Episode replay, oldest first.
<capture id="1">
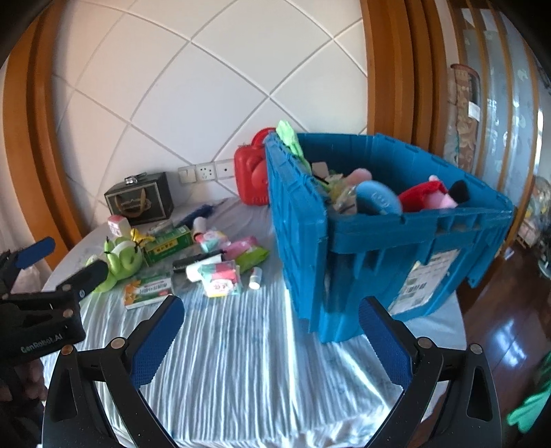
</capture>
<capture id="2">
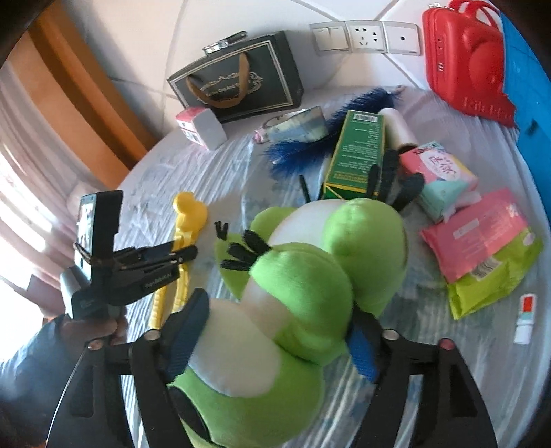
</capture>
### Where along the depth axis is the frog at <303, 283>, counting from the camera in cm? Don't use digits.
nine centimetres

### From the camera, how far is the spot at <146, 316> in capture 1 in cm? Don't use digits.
forty-two centimetres

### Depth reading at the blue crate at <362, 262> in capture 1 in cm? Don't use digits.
twenty centimetres

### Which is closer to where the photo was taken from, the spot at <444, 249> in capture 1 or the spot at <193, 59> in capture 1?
the spot at <444, 249> in capture 1

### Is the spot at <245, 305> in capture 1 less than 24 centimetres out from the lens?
nope

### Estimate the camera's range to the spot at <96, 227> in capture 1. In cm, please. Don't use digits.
eighty-six centimetres

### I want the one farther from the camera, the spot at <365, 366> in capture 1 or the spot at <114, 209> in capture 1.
the spot at <114, 209> in capture 1

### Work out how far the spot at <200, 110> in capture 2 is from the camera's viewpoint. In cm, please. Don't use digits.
thirty-four centimetres

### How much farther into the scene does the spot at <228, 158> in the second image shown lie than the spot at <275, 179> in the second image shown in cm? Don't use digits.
seven centimetres

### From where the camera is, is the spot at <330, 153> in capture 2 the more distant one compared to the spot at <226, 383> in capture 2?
yep

